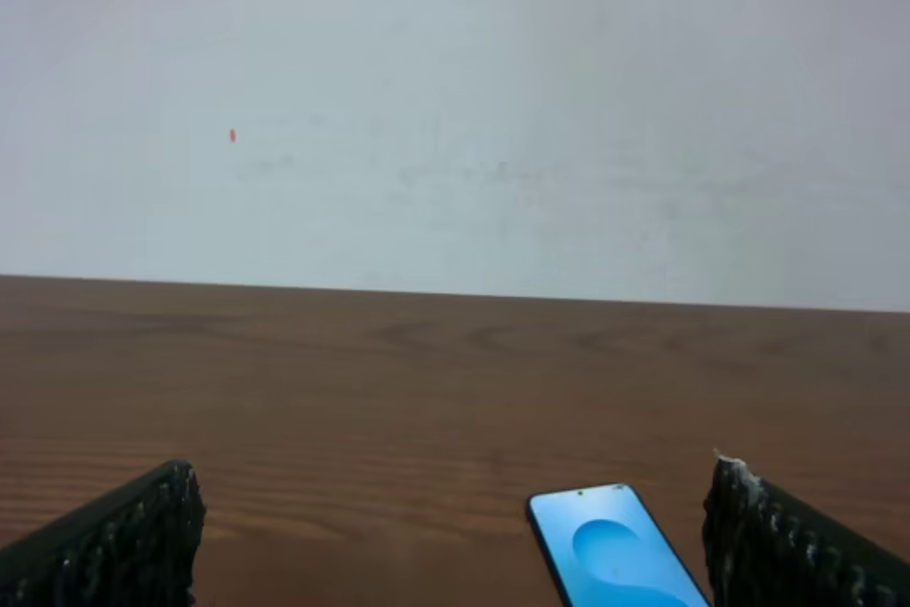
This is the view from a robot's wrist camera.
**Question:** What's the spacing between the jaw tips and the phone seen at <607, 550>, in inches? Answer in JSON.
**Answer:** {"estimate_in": 10.4}

